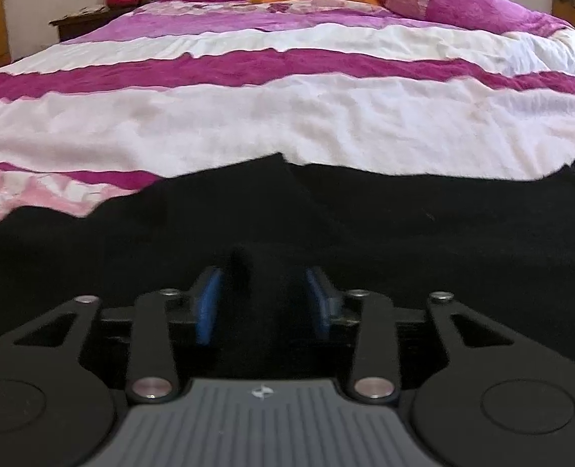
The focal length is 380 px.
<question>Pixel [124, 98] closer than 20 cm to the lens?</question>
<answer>No</answer>
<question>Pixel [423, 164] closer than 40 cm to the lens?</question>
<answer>Yes</answer>
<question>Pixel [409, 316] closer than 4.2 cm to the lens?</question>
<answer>No</answer>
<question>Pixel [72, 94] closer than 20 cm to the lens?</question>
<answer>No</answer>
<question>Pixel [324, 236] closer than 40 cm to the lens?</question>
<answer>Yes</answer>
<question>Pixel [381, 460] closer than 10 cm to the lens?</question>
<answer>Yes</answer>
